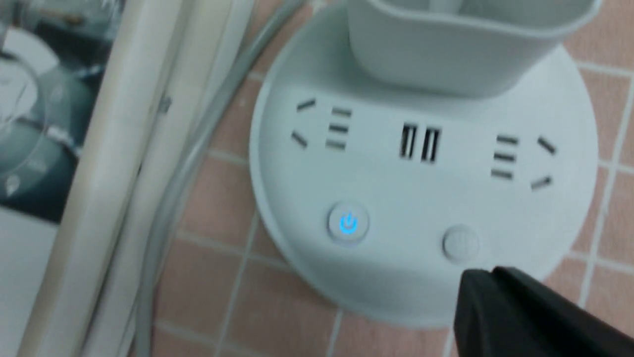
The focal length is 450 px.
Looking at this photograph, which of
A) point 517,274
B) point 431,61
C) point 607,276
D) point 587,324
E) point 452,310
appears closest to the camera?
point 587,324

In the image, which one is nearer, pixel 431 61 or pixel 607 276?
pixel 431 61

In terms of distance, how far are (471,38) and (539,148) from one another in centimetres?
6.5

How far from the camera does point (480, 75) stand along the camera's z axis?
0.152 meters

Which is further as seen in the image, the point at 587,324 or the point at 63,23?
the point at 63,23

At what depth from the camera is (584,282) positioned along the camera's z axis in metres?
0.191

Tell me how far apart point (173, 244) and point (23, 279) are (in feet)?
0.190

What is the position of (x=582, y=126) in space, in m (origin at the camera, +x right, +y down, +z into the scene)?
(0.101, -0.022, 0.171)

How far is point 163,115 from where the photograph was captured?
0.205m

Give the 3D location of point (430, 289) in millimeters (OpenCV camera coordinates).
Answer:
(42, 39, 168)

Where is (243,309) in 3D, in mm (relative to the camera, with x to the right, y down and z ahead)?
(-33, 56, 199)

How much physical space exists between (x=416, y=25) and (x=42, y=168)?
0.484ft

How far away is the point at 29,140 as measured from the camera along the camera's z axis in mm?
175

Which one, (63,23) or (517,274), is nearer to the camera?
(517,274)

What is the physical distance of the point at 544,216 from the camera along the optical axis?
16.7cm

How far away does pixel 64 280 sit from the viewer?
0.579 feet

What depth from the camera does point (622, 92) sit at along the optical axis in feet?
0.651

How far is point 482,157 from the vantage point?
0.170m

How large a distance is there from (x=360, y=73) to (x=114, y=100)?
0.322 ft

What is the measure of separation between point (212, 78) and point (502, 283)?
153mm

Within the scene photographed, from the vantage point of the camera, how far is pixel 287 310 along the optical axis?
198 millimetres

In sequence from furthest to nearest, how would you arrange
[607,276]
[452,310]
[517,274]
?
[607,276]
[452,310]
[517,274]

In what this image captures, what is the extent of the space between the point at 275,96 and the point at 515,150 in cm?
9.5
